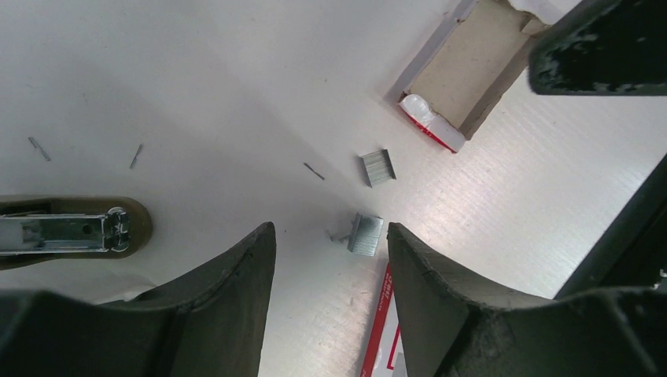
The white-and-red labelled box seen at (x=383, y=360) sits 7.1 cm from the gripper's fingertips.
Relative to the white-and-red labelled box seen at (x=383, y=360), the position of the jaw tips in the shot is higher.
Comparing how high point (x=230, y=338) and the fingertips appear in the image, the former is lower.
